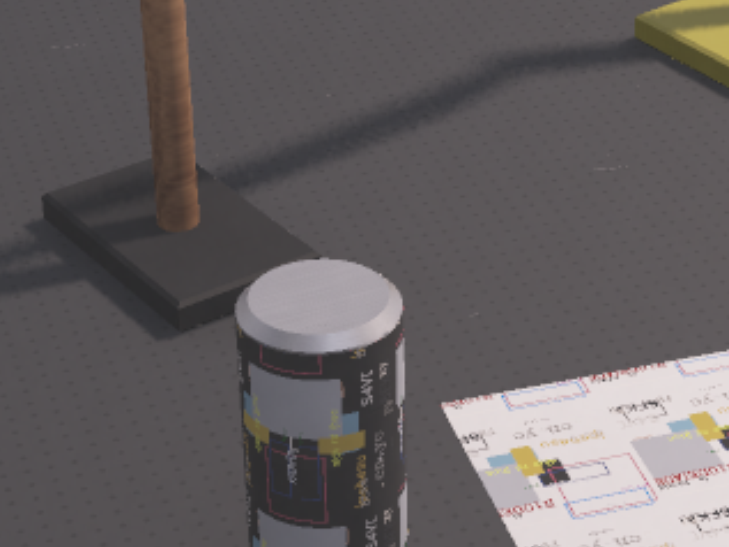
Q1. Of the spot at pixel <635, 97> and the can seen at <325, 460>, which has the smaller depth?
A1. can seen at <325, 460>

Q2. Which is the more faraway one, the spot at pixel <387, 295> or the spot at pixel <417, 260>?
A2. spot at pixel <417, 260>

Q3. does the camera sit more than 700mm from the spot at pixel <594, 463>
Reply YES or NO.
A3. YES

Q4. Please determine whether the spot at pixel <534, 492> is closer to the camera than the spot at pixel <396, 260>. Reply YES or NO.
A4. YES

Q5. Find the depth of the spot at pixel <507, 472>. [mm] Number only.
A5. 895

